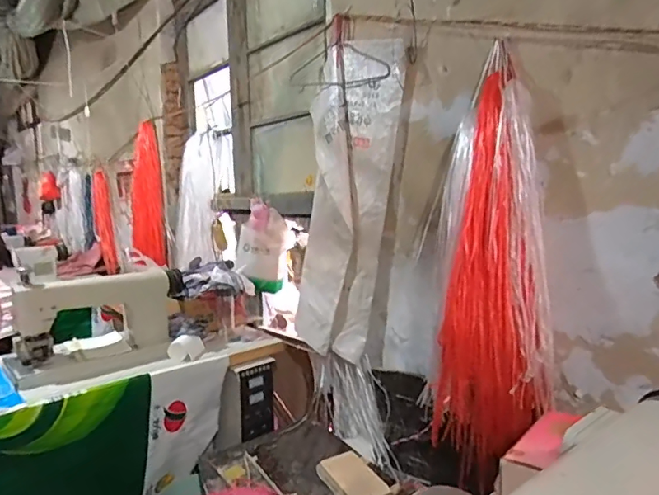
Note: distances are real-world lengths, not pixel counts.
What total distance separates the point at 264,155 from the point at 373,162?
2.293ft

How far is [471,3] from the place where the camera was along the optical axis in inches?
54.81

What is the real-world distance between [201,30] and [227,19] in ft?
0.927

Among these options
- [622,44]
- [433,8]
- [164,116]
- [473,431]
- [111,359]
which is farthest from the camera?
[164,116]

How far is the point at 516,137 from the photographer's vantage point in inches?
42.66

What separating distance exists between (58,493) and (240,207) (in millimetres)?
1199

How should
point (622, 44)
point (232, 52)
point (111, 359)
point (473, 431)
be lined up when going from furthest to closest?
point (232, 52) > point (111, 359) > point (473, 431) > point (622, 44)

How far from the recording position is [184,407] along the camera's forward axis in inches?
59.58

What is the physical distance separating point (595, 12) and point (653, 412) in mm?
844

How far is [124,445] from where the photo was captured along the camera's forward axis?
1416 mm

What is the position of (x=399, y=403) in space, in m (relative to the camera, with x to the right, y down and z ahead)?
(0.203, 0.453, 1.409)

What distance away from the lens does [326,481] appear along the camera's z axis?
1319 mm

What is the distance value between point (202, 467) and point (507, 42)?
1.464 metres

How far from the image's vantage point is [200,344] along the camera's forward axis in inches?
63.41

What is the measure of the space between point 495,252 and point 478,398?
1.083 ft

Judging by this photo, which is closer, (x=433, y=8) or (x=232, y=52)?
(x=433, y=8)

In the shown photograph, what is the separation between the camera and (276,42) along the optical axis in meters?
1.898

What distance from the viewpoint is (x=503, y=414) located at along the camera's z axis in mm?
1059

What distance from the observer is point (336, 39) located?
1.539 meters

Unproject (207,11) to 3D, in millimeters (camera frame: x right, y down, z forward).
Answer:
(-576, -1119, 2293)

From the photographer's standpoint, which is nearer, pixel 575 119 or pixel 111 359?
pixel 575 119

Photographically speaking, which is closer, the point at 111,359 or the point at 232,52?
the point at 111,359

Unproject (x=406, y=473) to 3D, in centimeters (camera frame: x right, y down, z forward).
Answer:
(22.5, 65.9, 141.0)
